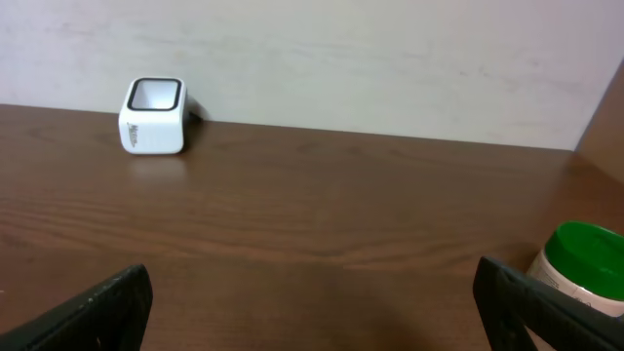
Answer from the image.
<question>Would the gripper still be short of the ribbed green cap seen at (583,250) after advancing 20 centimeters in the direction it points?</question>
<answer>No</answer>
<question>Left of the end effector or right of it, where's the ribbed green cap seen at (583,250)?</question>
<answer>right</answer>
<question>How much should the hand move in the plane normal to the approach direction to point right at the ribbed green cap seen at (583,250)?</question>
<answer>Right 22.0 centimeters, down 8.9 centimeters</answer>
